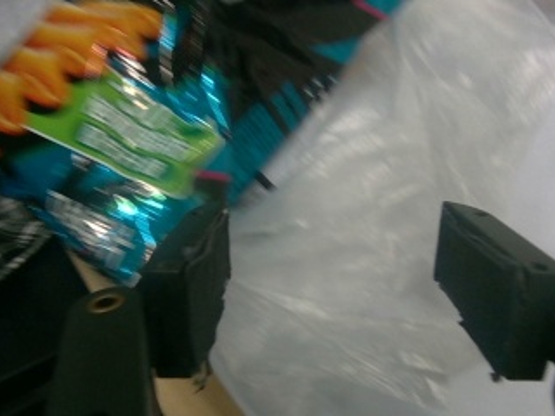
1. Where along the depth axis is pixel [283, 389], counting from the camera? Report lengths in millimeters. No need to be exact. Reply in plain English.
Approximately 155 mm.
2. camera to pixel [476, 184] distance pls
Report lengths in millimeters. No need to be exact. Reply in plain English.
169 mm or so.
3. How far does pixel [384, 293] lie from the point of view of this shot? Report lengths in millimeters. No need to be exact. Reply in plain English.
The camera is 160 mm from pixel [384, 293].
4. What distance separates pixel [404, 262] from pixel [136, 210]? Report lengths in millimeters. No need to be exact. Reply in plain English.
I'd say 122 mm.
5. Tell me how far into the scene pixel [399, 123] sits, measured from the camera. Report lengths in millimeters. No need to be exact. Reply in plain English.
Roughly 189 mm.
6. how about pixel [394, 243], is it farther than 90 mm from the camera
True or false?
true
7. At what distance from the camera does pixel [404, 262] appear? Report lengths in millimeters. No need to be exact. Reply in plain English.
163 mm or so.
